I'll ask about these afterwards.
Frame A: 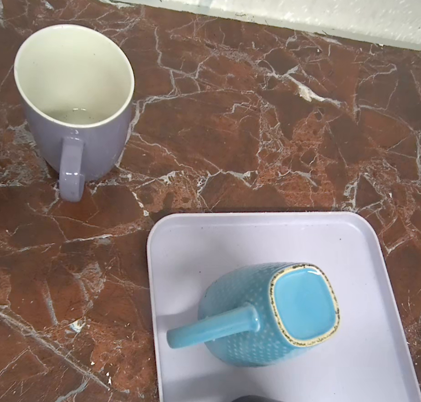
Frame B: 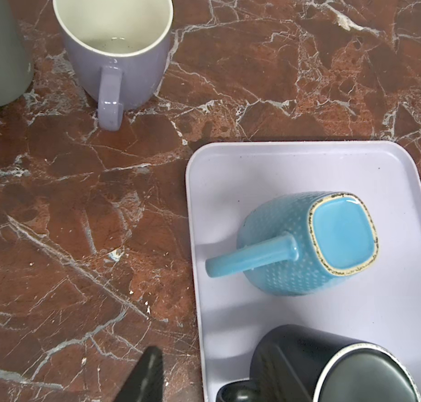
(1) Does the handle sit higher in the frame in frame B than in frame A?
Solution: yes
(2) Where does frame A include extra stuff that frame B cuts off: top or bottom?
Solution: top
